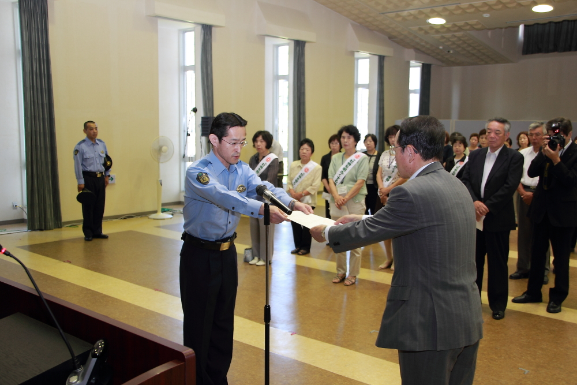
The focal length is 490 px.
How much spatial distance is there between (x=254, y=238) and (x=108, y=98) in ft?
13.1

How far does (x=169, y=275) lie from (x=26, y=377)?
3716mm

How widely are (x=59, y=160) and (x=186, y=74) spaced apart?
3.50 meters

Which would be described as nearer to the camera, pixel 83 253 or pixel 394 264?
pixel 394 264

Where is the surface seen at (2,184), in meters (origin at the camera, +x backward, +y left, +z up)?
(-7.43, 4.33, 0.12)

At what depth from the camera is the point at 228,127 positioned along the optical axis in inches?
95.3

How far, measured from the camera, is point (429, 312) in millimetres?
1738

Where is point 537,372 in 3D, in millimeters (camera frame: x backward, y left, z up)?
(-3072, -1556, -1125)

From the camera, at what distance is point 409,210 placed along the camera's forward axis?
172 centimetres

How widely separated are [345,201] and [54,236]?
170 inches

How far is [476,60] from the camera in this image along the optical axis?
14531 millimetres

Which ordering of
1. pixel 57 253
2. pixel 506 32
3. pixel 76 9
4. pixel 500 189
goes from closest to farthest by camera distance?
1. pixel 500 189
2. pixel 57 253
3. pixel 76 9
4. pixel 506 32

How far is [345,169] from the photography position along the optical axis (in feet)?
16.3

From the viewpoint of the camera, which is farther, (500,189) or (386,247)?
(386,247)

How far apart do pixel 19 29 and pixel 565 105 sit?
1324 centimetres

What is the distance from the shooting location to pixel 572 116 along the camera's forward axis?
13523 mm

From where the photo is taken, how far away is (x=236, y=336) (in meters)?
3.57

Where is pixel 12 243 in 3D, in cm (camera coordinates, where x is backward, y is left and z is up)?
(-630, 354, -65)

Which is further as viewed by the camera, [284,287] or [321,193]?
[321,193]

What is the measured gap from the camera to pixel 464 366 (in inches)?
74.0

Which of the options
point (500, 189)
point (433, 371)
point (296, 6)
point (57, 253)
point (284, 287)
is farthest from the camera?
point (296, 6)

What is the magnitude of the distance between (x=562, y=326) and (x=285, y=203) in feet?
8.79

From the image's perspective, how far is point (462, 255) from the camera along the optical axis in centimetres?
176
